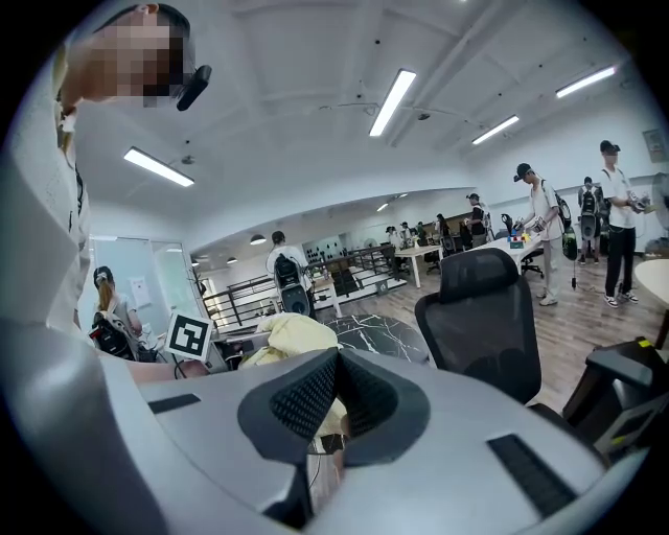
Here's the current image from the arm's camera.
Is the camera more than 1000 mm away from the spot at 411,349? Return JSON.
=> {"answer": false}
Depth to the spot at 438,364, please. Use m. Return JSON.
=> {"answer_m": 0.49}
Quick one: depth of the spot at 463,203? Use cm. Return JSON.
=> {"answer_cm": 456}
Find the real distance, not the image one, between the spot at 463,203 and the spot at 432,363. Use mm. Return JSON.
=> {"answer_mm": 6603}
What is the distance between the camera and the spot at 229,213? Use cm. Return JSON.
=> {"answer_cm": 308}
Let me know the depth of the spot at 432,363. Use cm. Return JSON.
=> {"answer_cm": 52}
